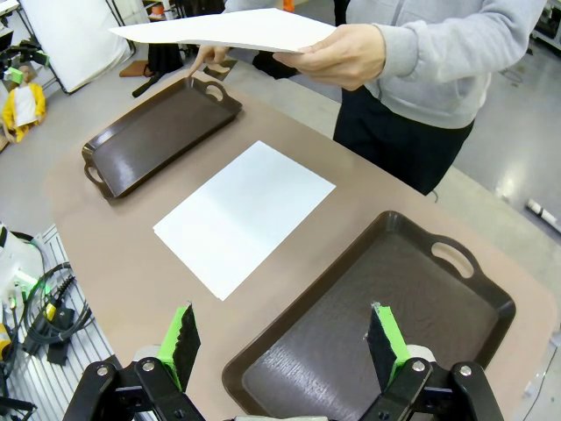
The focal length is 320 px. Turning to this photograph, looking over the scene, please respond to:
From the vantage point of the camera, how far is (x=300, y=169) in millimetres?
628

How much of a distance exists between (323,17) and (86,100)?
108.98 inches

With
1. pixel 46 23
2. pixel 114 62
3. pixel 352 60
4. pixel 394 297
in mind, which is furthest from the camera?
pixel 114 62

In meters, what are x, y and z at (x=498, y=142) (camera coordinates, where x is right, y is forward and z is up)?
(1.515, 1.828, 0.547)

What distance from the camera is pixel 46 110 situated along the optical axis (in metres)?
2.886

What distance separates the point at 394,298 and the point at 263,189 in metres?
0.316

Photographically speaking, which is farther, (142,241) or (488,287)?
(142,241)

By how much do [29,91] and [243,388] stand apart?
4.030m

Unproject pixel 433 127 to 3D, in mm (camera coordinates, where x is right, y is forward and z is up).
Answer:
(343, 649, 212)

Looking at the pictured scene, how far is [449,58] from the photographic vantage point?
0.339 m

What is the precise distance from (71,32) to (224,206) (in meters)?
3.623

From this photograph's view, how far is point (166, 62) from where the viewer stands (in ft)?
8.777

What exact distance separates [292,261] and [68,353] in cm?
60.0

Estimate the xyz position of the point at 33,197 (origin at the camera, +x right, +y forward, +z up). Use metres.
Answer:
(-2.097, 2.068, 0.188)

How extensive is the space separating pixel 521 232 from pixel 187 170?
5.820ft

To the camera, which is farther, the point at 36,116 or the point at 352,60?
the point at 36,116

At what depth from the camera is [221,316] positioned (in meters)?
0.480

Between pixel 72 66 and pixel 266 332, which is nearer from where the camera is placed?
pixel 266 332

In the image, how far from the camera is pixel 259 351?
1.412ft

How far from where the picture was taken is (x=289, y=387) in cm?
40.5

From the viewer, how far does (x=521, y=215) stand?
4.956 feet

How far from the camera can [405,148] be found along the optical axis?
0.742 meters

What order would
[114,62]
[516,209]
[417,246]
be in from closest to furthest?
[417,246], [516,209], [114,62]
